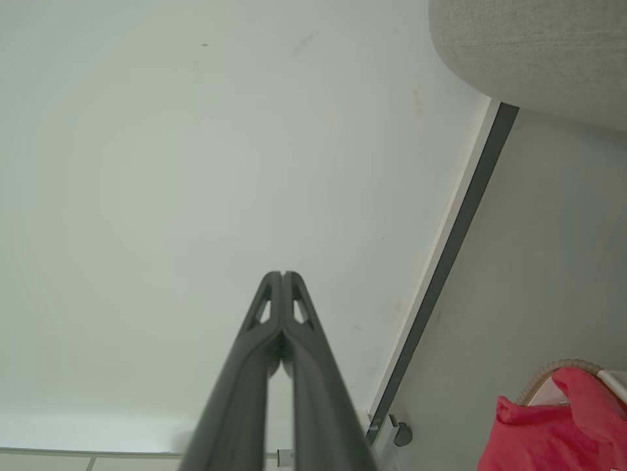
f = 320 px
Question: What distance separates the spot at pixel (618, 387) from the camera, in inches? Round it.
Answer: 11

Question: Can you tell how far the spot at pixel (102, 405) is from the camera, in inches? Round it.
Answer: 35

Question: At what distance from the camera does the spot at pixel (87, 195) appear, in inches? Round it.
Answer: 24

